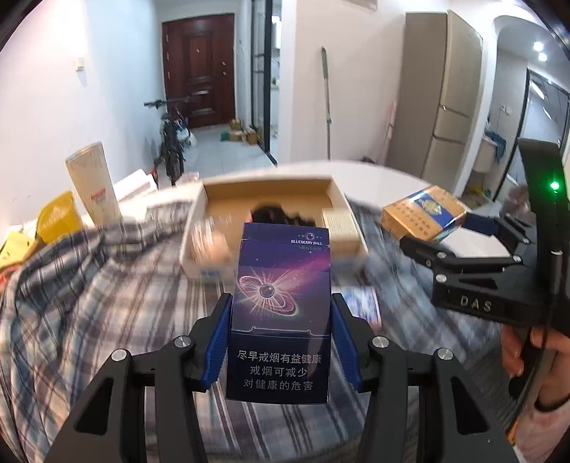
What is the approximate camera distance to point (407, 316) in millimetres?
237

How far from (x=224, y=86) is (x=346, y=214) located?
3.994 m

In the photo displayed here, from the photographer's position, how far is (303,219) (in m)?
0.364

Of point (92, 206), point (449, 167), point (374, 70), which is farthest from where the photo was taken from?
point (449, 167)

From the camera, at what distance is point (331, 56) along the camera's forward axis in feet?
3.864

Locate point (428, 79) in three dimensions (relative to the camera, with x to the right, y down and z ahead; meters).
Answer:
(1.059, -1.135, 1.134)

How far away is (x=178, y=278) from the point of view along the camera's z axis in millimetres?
279

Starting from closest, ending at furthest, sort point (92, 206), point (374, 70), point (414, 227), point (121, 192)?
point (414, 227)
point (92, 206)
point (121, 192)
point (374, 70)

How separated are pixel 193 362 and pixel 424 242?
0.179 meters

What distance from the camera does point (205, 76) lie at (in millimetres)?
2993

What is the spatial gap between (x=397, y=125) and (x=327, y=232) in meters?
1.982

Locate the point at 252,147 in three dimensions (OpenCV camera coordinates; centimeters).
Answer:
(-41.0, -108.9, 277.4)

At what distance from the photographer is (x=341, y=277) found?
29.4 cm

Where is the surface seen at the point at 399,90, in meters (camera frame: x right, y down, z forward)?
(0.956, -1.186, 1.450)

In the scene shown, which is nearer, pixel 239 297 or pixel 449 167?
pixel 239 297

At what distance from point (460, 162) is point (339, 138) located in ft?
3.795

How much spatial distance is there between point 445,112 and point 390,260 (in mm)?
1601

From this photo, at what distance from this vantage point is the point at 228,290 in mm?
273

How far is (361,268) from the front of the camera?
293 millimetres

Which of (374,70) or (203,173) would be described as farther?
(203,173)

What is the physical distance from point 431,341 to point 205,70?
421.4cm

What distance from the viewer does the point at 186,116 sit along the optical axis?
3317 mm

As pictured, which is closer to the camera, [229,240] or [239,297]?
[239,297]
